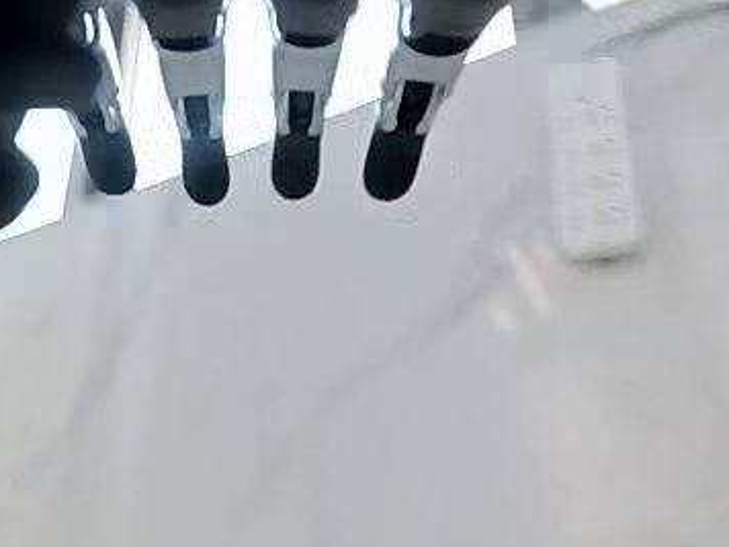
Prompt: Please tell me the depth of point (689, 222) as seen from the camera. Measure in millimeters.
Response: 596 mm.

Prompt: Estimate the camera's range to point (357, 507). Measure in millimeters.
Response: 596 mm.

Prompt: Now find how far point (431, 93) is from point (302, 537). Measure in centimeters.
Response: 54.3 cm.

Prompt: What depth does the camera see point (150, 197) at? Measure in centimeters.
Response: 86.4 cm.

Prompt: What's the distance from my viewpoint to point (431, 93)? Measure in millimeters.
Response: 149 mm.

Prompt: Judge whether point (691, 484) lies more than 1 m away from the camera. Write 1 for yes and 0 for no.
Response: 0

